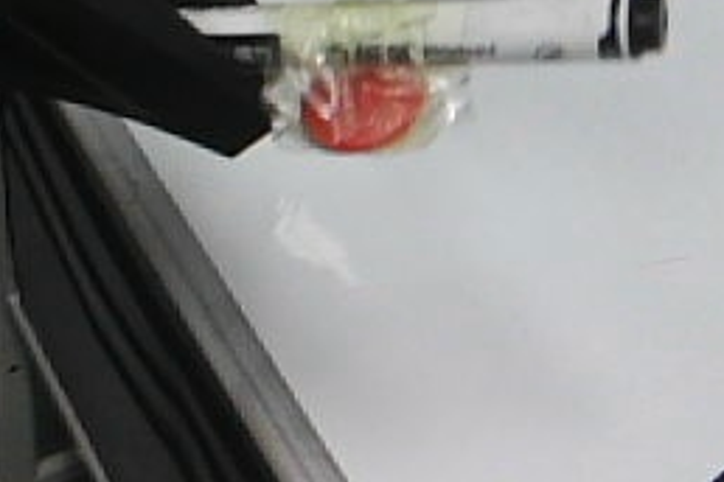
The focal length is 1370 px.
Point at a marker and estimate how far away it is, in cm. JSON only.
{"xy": [557, 26], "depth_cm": 26.5}
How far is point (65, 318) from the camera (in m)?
0.865
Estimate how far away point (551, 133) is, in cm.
45.4
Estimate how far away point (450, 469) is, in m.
0.440
